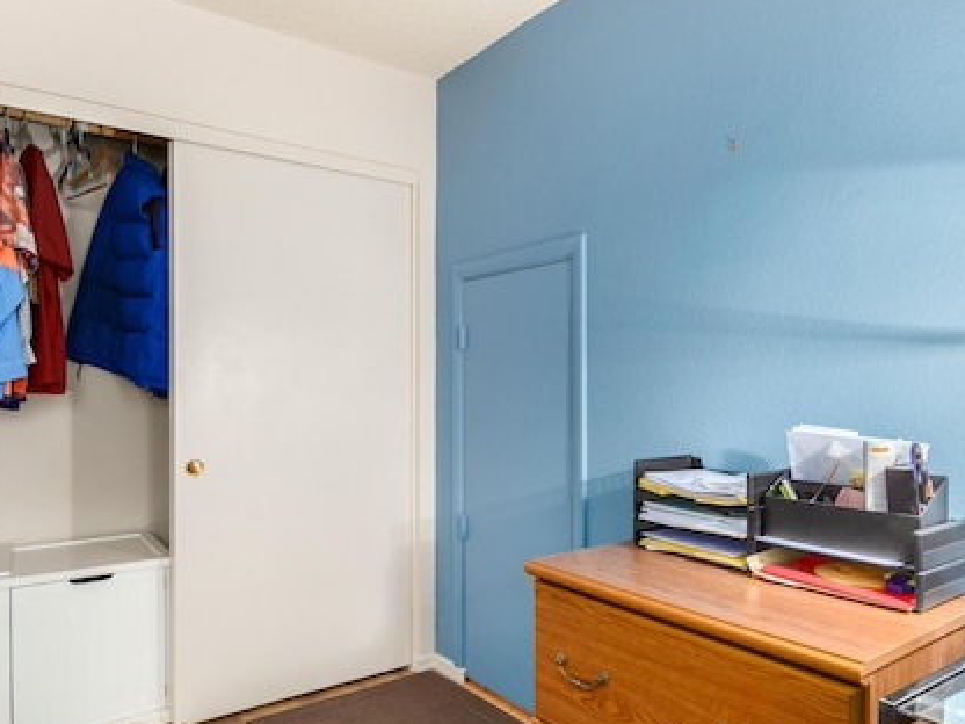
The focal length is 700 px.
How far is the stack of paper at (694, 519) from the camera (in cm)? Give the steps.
Edge pixels: (636, 519), (749, 520)
Physical span ≈ 25.8 cm
Span in pixels = √((749 − 636)² + (520 − 519)²) = 113 px
Depth = focal length × physical span ÷ span in pixels = 700 × 25.8 ÷ 113 = 159.8 cm
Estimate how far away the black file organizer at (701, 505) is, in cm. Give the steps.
Edge pixels: (632, 467), (782, 475)
Physical span ≈ 32.5 cm
Span in pixels = √((782 − 632)² + (475 − 467)²) = 150 px
Depth = focal length × physical span ÷ span in pixels = 700 × 32.5 ÷ 150 = 151.7 cm
